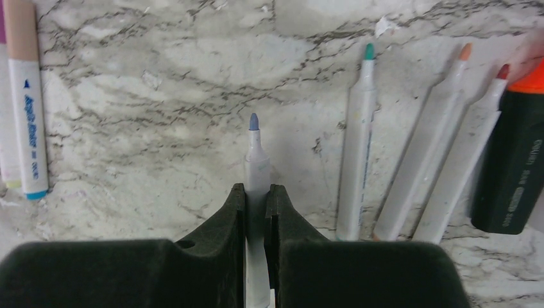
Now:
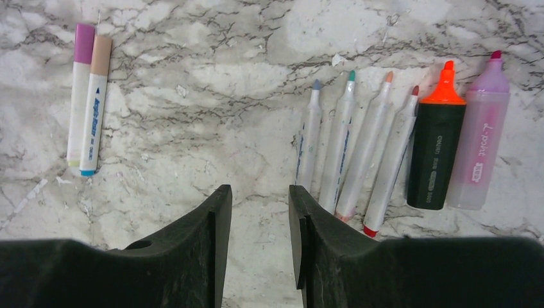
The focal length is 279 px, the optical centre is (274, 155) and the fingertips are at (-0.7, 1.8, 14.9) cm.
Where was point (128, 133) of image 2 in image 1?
[83, 140]
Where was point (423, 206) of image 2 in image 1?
[496, 231]
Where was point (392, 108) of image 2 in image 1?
[461, 98]
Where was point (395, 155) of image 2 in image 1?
[466, 166]
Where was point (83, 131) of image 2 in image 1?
[17, 142]
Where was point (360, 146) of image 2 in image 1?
[415, 153]
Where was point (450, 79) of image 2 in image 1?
out of view
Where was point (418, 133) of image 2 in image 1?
[500, 134]
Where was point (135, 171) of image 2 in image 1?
[102, 189]
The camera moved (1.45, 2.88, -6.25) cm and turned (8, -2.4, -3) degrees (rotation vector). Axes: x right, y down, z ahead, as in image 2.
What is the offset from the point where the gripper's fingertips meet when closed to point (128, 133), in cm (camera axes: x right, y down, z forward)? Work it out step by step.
Same point in image 1: (83, 140)
Lens distortion: small
With the camera's turn undone = (83, 140) rotated by (-8, 2.4, 3) degrees = (100, 169)
Parallax in y = 169 − 133 = 36 px
Pixels from centre = 169 − 155 = 14 px
Depth = (focal length × move down − pixels from centre × move ahead) / parallax = (279 × 2.88 − 14 × (-6.25)) / 36 = (803.52 − (-87.5)) / 36 = 891.02 / 36 = 24.8 cm
Right of the camera = (x − centre x) × depth / focal length = (128 − 274) × 24.8 / 279 = -13.0 cm
Down from the camera = (y − centre y) × depth / focal length = (133 − 155) × 24.8 / 279 = -2.0 cm
Offset = (right, down, depth) − fingertips = (-13.0, -2.0, 24.8) − (-0.7, 1.8, 14.9) = (-12.3, -3.8, 9.9) cm
If I closed now, would that point be between the fingertips? no
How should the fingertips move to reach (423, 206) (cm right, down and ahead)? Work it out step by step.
Same point in image 1: (496, 231)
Lens distortion: small
With the camera's turn undone = (496, 231) rotated by (-8, 2.4, 3) degrees = (523, 292)
Parallax in x = 523 − 423 = 100 px
Pixels from centre = 523 − 274 = 249 px
Depth = (focal length × move right − pixels from centre × move ahead) / parallax = (279 × 1.45 − 249 × (-6.25)) / 100 = (404.55 − (-1556.25)) / 100 = 1960.8 / 100 = 19.6 cm
Right of the camera = (x − centre x) × depth / focal length = (423 − 274) × 19.6 / 279 = 10.5 cm
Down from the camera = (y − centre y) × depth / focal length = (206 − 155) × 19.6 / 279 = 3.6 cm
Offset = (right, down, depth) − fingertips = (10.5, 3.6, 19.6) − (-0.7, 1.8, 14.9) = (11.2, 1.8, 4.7) cm
If I closed now, would that point be between the fingertips? no
